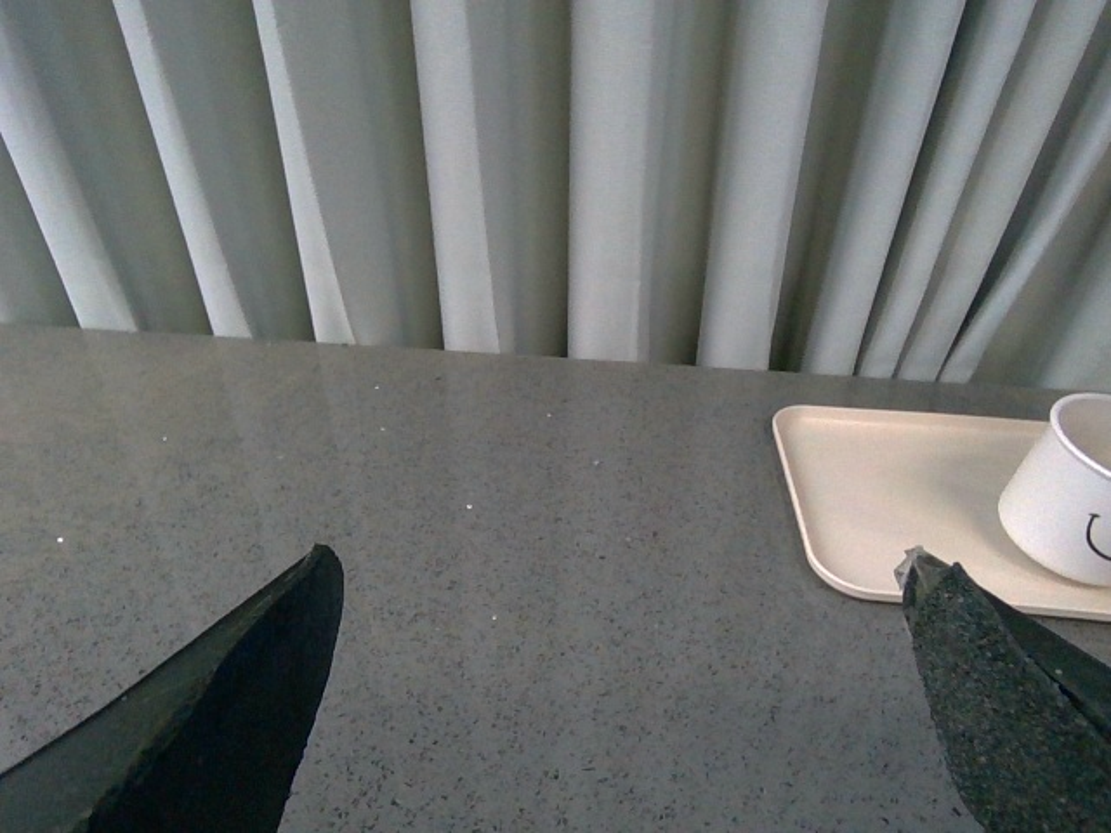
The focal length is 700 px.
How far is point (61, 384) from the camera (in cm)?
64.9
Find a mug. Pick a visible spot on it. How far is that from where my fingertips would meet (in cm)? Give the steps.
Where the fingertips would meet: pixel (615, 573), depth ≈ 10.2 cm
Mug: pixel (1054, 504), depth ≈ 41.1 cm
Ahead = object depth - fingertip depth = 41.1 - 10.2 = 30.9 cm
Right of the fingertips ≈ 29.1 cm
Down from the fingertips ≈ 2.5 cm
Total distance = √(ahead² + right² + down²) = √(30.9² + 29.1² + 2.5²) = 42.5 cm
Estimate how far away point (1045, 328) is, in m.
0.659
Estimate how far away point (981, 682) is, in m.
0.082
